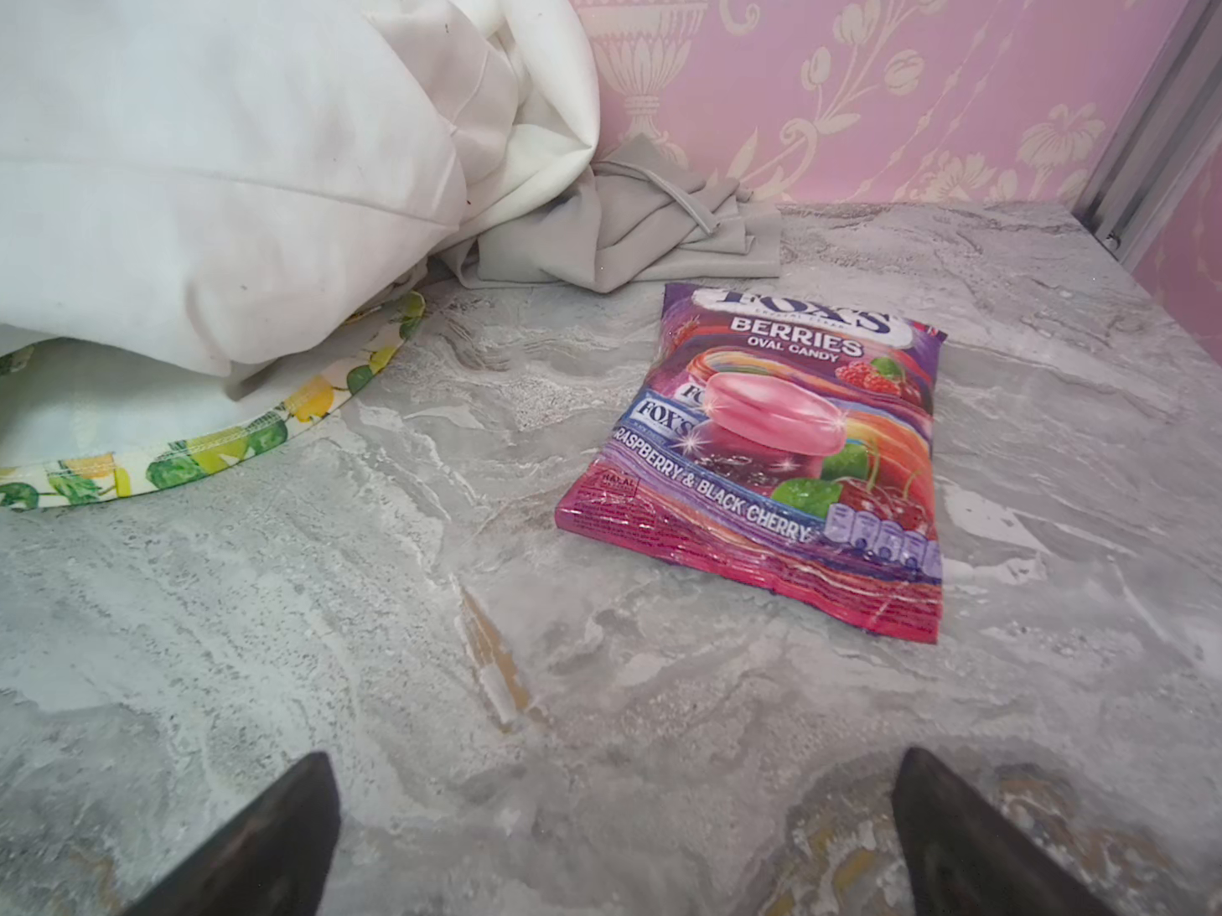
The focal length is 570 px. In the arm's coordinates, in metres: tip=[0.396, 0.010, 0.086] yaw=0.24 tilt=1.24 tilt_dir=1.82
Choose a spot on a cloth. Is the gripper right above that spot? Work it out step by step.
Cloth: at (642, 223)
Spot straight below the gripper: (614, 878)
Gap right in the picture ≈ 0.023 m
Gap up in the picture ≈ 0.306 m
Picture right, in the arm's axes = (cos(yaw), sin(yaw)) = (cos(0.24), sin(0.24)) = (0.971, 0.238)
Picture up, in the arm's axes = (-sin(yaw), cos(yaw)) = (-0.238, 0.971)
Move = gap right * picture right + gap up * picture up = 0.023 * (0.971, 0.238) + 0.306 * (-0.238, 0.971) = (-0.050, 0.303) m
Target = tip + move = (0.396, 0.010) + (-0.050, 0.303) = (0.346, 0.313) m
Distance to move = sqrt((-0.050)^2 + 0.303^2) = 0.307 m
Lined up (within 0.02 m)? 0.307 >= 0.02, so no
